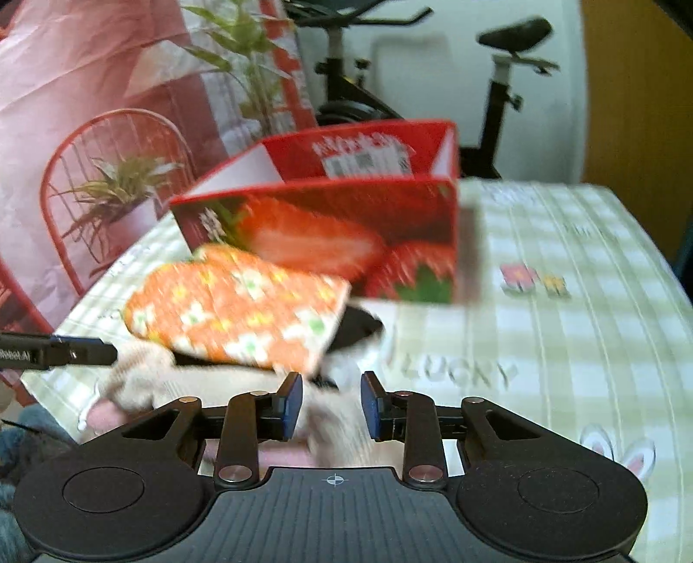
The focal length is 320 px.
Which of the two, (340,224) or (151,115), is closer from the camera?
(340,224)

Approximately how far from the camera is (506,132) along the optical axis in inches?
39.60

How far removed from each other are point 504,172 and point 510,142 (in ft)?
0.45

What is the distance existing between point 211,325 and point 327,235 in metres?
0.13

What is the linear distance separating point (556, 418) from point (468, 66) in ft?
4.19

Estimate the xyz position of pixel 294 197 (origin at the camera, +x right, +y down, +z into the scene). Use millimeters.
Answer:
(-33, -92, 272)

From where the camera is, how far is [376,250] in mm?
283

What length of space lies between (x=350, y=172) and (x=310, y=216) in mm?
229

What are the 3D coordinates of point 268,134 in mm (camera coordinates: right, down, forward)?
(-201, -533, 916)

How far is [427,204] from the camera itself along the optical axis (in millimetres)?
235

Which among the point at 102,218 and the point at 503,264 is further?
the point at 102,218

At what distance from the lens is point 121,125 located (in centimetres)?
54.9

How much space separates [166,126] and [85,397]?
66.5 centimetres

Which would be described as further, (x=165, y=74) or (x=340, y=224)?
(x=165, y=74)

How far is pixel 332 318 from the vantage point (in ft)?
0.89

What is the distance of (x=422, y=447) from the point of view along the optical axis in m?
0.07

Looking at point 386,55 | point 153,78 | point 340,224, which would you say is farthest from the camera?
point 386,55

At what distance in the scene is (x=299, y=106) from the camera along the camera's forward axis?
97.0cm

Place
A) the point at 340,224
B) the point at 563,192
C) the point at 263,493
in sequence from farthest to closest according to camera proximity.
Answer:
the point at 563,192 > the point at 340,224 > the point at 263,493

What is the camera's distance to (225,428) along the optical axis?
73 millimetres

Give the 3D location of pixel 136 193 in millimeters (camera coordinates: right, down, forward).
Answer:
(-472, -263, 647)

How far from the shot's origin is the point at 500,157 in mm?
1092

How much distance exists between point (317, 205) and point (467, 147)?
91.8 cm
